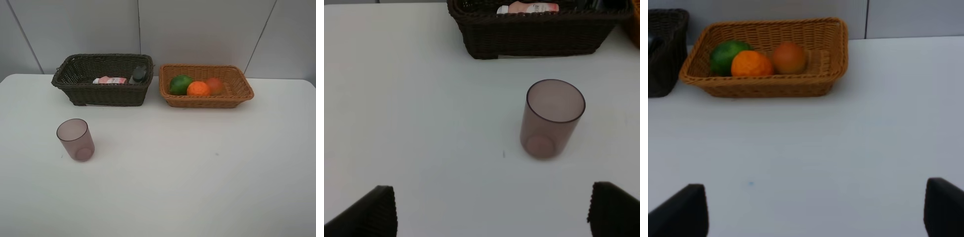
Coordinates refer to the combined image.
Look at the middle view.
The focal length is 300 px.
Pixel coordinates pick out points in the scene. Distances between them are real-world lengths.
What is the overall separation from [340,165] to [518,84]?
29.0 centimetres

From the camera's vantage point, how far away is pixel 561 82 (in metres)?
0.365

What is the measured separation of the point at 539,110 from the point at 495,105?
0.284 ft

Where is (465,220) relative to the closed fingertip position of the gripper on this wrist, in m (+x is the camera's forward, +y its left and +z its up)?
(0.232, 0.026, -0.087)

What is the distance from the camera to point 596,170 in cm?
40.3

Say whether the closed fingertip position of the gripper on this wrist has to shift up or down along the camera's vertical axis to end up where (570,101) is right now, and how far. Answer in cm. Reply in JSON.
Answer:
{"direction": "up", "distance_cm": 5.4}

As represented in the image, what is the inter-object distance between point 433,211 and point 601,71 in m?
0.367

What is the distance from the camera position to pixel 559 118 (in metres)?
0.397

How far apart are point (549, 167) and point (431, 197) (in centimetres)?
16.0

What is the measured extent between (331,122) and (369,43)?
177mm

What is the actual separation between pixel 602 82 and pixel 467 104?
0.766ft

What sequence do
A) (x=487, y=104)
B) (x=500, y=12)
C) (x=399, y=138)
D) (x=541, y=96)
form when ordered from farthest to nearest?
1. (x=500, y=12)
2. (x=487, y=104)
3. (x=399, y=138)
4. (x=541, y=96)

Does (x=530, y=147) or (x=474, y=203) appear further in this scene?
(x=530, y=147)

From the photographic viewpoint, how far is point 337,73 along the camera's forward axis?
1.619 ft

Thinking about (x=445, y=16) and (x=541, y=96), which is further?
(x=445, y=16)

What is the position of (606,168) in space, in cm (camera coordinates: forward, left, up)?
(40.5, -16.4, -6.5)

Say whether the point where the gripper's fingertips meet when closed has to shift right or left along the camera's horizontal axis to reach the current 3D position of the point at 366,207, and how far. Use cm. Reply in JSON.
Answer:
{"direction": "left", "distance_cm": 4.2}

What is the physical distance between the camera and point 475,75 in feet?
1.659

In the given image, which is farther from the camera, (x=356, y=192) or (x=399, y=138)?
(x=399, y=138)

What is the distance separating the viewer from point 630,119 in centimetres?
46.0

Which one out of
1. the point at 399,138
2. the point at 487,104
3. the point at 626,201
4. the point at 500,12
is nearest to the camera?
the point at 626,201

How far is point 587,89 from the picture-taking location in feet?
1.634

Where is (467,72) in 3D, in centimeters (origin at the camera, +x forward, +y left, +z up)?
(51.1, 2.9, 8.3)

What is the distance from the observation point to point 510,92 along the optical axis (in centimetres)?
48.6

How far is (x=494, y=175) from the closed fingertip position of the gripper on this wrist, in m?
0.273

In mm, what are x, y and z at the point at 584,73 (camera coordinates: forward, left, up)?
(522, -174, 83)

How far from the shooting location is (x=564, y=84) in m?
0.365
